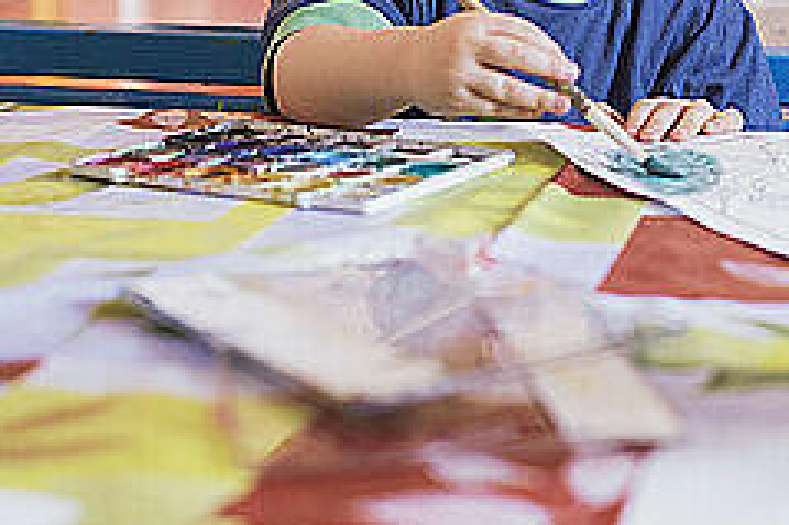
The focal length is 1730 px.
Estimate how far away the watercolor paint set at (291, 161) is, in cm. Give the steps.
Edge pixels: (70, 172), (512, 152)
True size ≈ 22.4 cm
Size in the image = √((512 - 70)² + (172 - 152)²) = 442 px
Depth = focal length × true size / size in the image = 1730 × 22.4 / 442 = 87.7 cm
